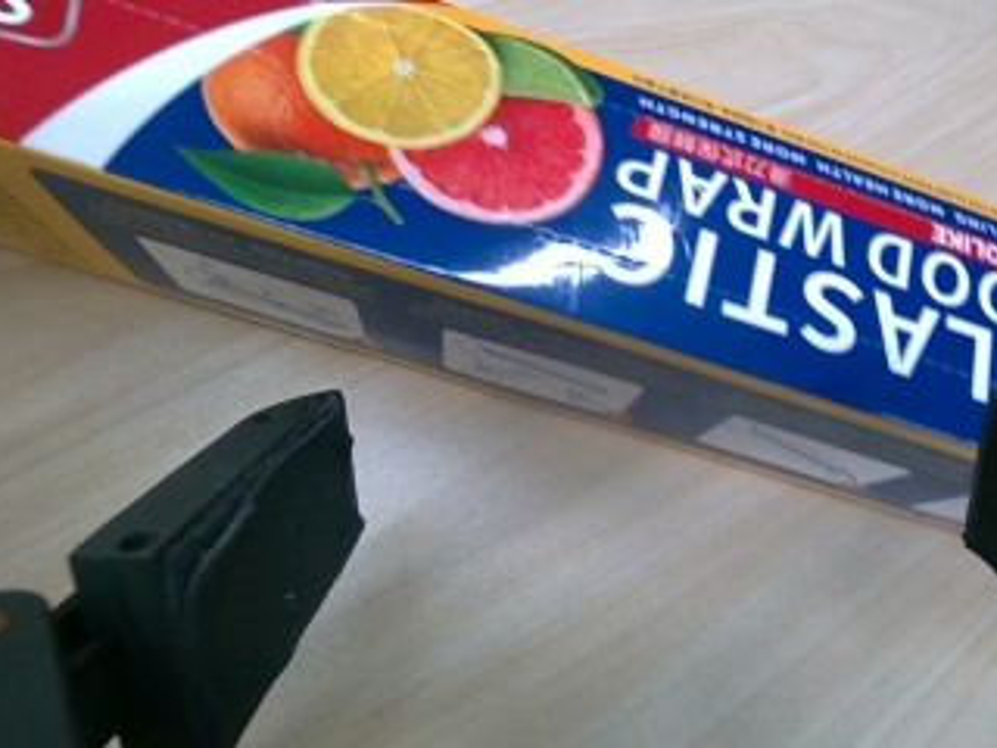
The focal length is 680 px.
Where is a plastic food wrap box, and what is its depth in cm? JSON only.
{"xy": [743, 294], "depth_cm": 11.1}
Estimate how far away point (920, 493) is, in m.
0.14
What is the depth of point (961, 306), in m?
0.12
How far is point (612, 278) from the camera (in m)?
0.11
